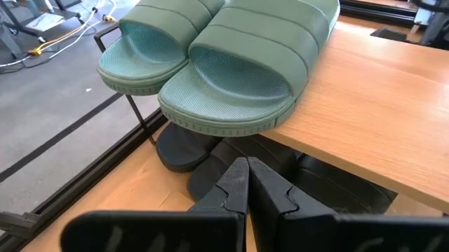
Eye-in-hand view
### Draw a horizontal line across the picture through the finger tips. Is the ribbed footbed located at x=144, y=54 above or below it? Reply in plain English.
The ribbed footbed located at x=144, y=54 appears above the finger tips in the picture.

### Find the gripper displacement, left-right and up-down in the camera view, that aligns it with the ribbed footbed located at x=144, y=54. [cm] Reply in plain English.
9cm to the left and 5cm up, then it's aligned.

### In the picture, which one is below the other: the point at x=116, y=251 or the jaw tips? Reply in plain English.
In the picture, the point at x=116, y=251 is below the jaw tips.

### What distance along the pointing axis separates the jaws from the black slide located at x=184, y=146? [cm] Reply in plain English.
The black slide located at x=184, y=146 is 20cm ahead.

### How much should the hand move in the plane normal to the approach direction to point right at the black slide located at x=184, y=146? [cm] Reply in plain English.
Aligning the claw with the black slide located at x=184, y=146 in the gripper's frame takes 7cm to the left and 8cm down.

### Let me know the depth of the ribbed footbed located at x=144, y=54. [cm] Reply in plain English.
Estimated at 21cm.

